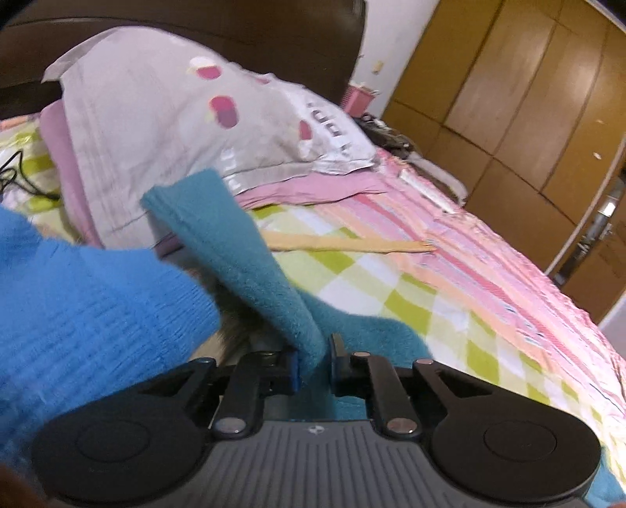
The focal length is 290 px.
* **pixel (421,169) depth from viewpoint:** 111.0 cm
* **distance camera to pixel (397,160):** 99.6 cm
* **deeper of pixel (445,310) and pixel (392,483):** Pixel (445,310)
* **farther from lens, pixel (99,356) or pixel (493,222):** Pixel (493,222)
